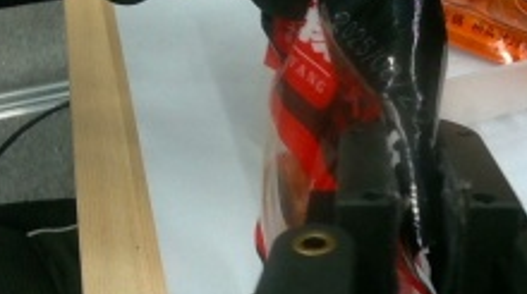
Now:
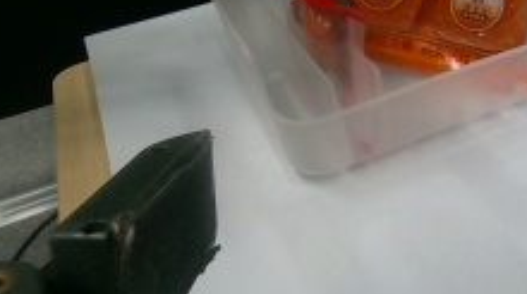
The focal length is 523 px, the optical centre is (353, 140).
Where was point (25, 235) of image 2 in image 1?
[4, 136]
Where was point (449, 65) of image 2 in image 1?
[497, 47]
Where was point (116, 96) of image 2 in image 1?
[138, 26]
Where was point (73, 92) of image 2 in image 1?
[87, 11]
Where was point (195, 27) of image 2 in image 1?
out of view
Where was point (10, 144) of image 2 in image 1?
out of view
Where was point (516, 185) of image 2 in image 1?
out of view
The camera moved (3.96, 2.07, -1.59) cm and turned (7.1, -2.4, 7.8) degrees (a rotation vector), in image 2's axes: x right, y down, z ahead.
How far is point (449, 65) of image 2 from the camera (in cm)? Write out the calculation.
Same point in image 1: (497, 47)
Lens distortion: small
Corrected for the turn = (497, 47) rotated by (-7.1, 2.4, -7.8) degrees = (509, 92)
Disparity in x = 509 - 449 = 60 px
Pixels from centre = 509 - 353 = 156 px
Depth = (focal length * move right - pixels from centre * move ahead) / disparity = (523 * 3.96 - 156 * (-1.59)) / 60 = (2071.08 - (-248.04)) / 60 = 2319.12 / 60 = 38.7 cm
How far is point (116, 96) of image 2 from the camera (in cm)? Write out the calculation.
Same point in image 1: (138, 26)
Lens distortion: small
Corrected for the turn = (138, 26) rotated by (-7.1, 2.4, -7.8) degrees = (158, 121)
Disparity in x = 158 - 116 = 42 px
Pixels from centre = 158 - 353 = -195 px
Depth = (focal length * move right - pixels from centre * move ahead) / disparity = (523 * 3.96 - (-195) * (-1.59)) / 42 = (2071.08 - 310.05) / 42 = 1761.03 / 42 = 41.9 cm
